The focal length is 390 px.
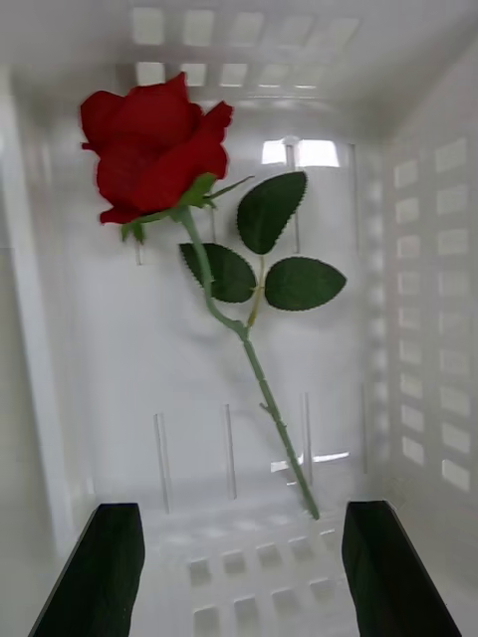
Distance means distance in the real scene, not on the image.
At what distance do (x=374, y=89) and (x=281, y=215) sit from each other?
0.108 meters

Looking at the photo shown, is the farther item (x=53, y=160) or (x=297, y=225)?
(x=297, y=225)

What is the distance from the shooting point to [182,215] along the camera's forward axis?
0.227 meters

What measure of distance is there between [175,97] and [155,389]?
0.178 meters

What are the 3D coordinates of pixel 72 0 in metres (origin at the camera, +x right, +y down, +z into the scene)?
(-0.071, -0.140, 0.170)

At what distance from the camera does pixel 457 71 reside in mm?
215

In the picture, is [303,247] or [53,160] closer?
[53,160]

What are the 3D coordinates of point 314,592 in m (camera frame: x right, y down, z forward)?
(0.052, 0.177, 0.251)

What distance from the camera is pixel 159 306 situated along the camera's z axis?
264 millimetres

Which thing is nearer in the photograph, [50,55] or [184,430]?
[50,55]

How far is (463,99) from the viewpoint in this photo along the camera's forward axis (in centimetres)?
21.5

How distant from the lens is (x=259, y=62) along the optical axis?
219mm

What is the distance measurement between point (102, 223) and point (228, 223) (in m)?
0.084

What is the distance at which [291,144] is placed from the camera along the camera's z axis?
271 mm

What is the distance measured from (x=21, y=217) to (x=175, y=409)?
153 millimetres

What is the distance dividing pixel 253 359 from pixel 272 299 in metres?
0.054

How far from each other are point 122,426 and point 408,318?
21.4 cm

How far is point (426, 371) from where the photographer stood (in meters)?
0.267

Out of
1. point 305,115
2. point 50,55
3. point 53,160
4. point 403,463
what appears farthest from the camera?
point 403,463

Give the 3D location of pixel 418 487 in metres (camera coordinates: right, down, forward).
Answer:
(0.136, 0.124, 0.286)

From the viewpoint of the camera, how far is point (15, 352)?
257 mm

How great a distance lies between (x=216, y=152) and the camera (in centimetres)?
20.0

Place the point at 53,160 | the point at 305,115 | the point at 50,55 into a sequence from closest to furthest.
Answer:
the point at 50,55
the point at 53,160
the point at 305,115
